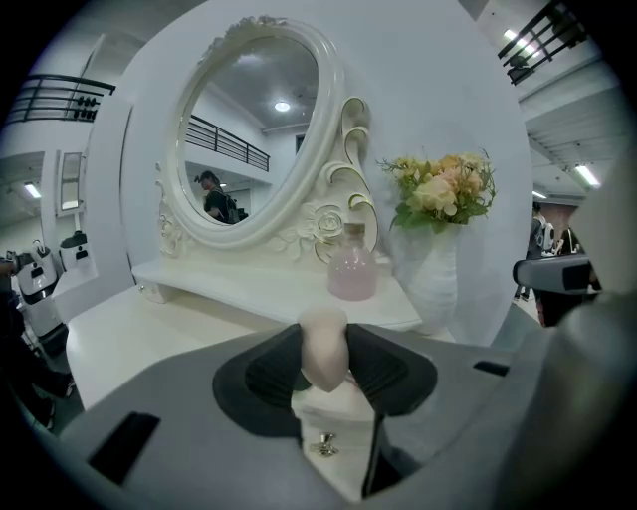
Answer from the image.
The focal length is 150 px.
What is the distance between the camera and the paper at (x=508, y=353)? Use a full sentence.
I don't see any paper in this image.
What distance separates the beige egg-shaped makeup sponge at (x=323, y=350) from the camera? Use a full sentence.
Seen from the camera, the beige egg-shaped makeup sponge at (x=323, y=350) lies at a depth of 85 millimetres.
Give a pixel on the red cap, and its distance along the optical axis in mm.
I'd need a view that shows the red cap, and this one doesn't.
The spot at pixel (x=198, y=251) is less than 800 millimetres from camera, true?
Yes
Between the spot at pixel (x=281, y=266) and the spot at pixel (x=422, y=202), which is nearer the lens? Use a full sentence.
Between the spot at pixel (x=422, y=202) and the spot at pixel (x=281, y=266), the one that comes first in depth is the spot at pixel (x=422, y=202).
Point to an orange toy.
No orange toy in view, so I can't say.
